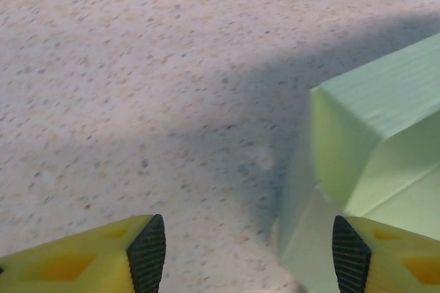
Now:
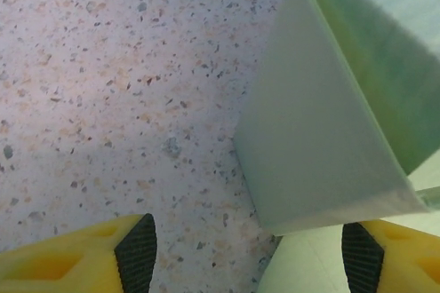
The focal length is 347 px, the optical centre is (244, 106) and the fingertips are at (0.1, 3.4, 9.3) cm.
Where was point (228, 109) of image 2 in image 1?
[278, 149]
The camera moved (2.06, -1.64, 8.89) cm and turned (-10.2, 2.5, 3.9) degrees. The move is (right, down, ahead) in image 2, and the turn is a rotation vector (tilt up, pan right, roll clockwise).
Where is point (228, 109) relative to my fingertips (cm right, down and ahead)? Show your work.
In image 1: (278, 149)
Lens distortion: small
Corrected for the turn = (278, 149) rotated by (10.2, -2.5, -3.9) degrees = (263, 85)
Shift in x = 263 - 228 = 35 px
Pixels from centre = 263 - 244 = 19 px
Depth = (focal length · move right - pixels from centre · move ahead) / shift = (347 · 2.06 - 19 · 8.89) / 35 = (714.82 - 168.91) / 35 = 545.91 / 35 = 15.6 cm
Right of the camera = (x - centre x) · depth / focal length = (228 - 244) · 15.6 / 347 = -0.7 cm
Down from the camera = (y - centre y) · depth / focal length = (109 - 106) · 15.6 / 347 = 0.1 cm
Offset = (right, down, depth) - fingertips = (-0.7, 0.1, 15.6) - (0.1, 3.4, 9.3) = (-0.8, -3.3, 6.3) cm
Would the fingertips close on that exact spot? no
